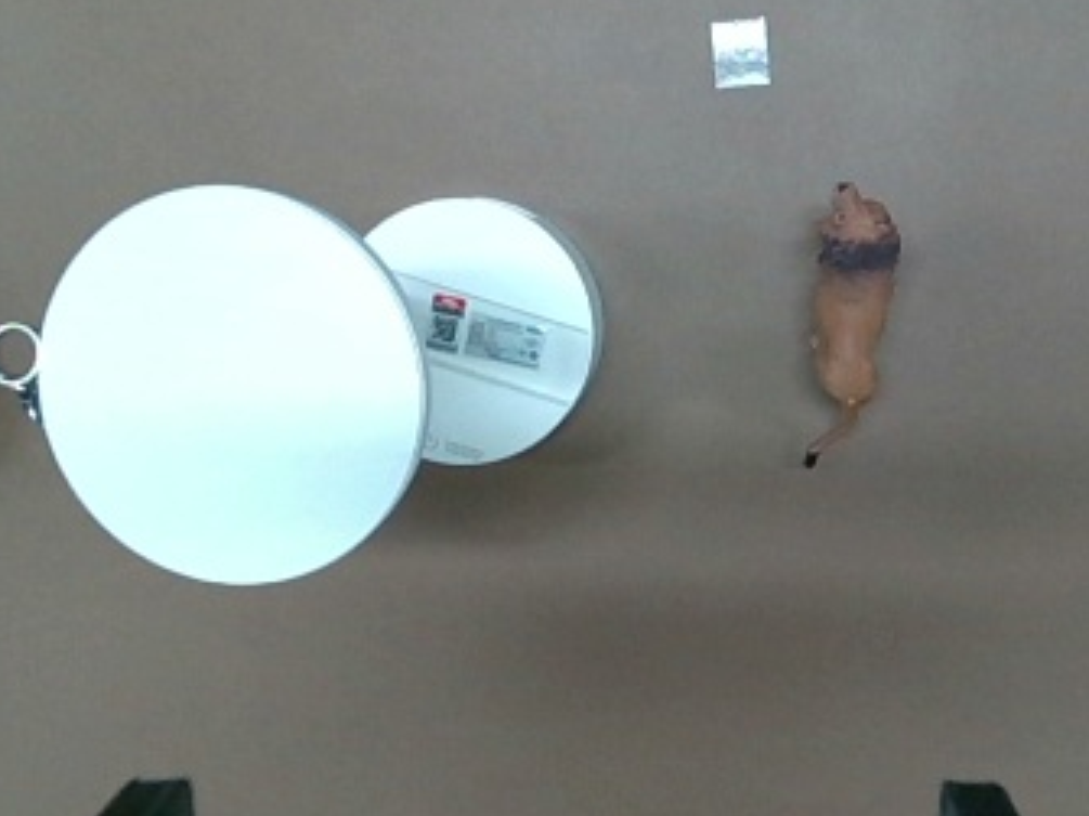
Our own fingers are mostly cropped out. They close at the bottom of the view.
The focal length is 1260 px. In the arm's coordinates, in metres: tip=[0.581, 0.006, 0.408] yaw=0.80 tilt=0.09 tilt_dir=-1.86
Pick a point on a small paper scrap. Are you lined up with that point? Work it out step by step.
Small paper scrap: at (739, 37)
Going straight down, the gripper lands at: (701, 354)
Error right in the image ≈ 0.019 m
Error up in the image ≈ 0.141 m
Image right, in the arm's axes = (cos(yaw), sin(yaw)) = (cos(0.80), sin(0.80)) = (0.697, 0.717)
Image up, in the arm's axes = (-sin(yaw), cos(yaw)) = (-0.717, 0.697)
Move = error right × image right + error up × image up = 0.019 × (0.697, 0.717) + 0.141 × (-0.717, 0.697) = (-0.088, 0.112) m
Target = tip + move = (0.581, 0.006) + (-0.088, 0.112) = (0.493, 0.118) m
Distance to move = √((-0.088)² + 0.112²) = 0.142 m
Lined up (within 0.02 m)? 0.142 ≥ 0.02, so no
